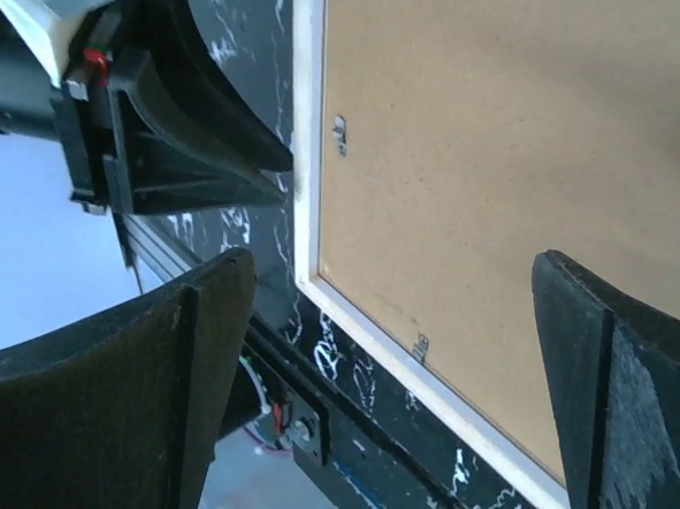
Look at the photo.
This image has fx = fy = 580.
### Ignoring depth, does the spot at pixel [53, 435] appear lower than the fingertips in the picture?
Yes.

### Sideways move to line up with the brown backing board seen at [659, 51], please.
Around 8.5 cm to the right.

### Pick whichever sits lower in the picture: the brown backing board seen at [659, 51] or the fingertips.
The fingertips are lower in the picture.

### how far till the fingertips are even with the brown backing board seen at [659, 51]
The brown backing board seen at [659, 51]: 6.9 cm.

